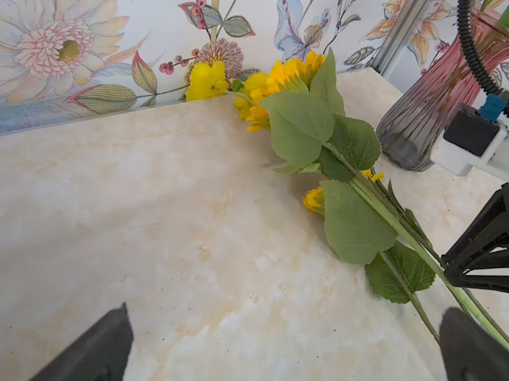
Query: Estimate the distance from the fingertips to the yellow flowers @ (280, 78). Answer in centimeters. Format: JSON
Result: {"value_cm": 26.4}
